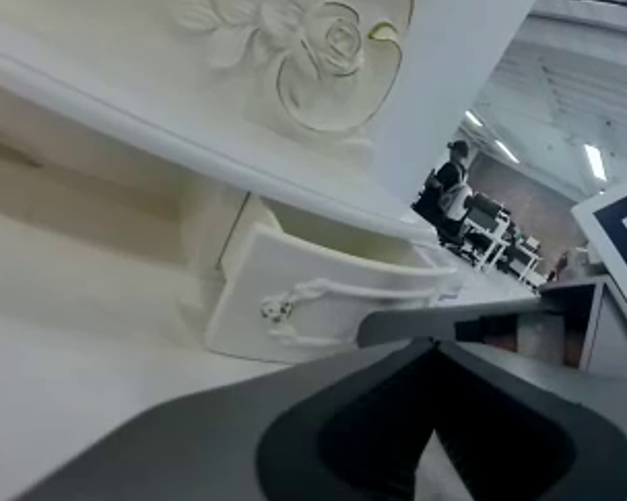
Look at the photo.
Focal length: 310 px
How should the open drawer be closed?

Push its front gently inward

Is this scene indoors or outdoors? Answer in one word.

Indoors

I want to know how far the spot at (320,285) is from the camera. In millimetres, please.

164

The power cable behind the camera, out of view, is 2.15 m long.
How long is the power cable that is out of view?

The power cable is 2.15 m long.

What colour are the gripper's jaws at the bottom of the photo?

Black and dark grey

